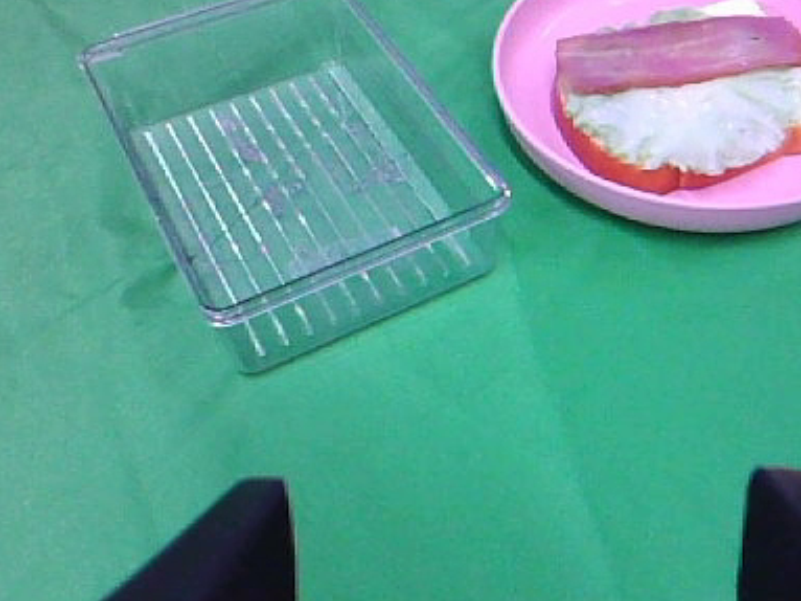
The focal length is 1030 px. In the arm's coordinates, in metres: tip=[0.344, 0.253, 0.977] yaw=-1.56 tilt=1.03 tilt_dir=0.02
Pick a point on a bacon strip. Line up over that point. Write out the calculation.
Bacon strip: at (672, 53)
Going straight down, the gripper lands: below the picture
Offset right in the picture ≈ 0.083 m
Offset up in the picture ≈ 0.356 m
Picture right, in the arm's axes = (cos(yaw), sin(yaw)) = (cos(-1.56), sin(-1.56)) = (0.011, -1.000)
Picture up, in the arm's axes = (-sin(yaw), cos(yaw)) = (1.000, 0.011)
Move = offset right × picture right + offset up × picture up = 0.083 × (0.011, -1.000) + 0.356 × (1.000, 0.011) = (0.357, -0.079) m
Goal = tip + move = (0.344, 0.253) + (0.357, -0.079) = (0.701, 0.174) m
Distance to move = √(0.357² + (-0.079)²) = 0.366 m
Already lined up (within 0.02 m)? 0.366 ≥ 0.02, so no
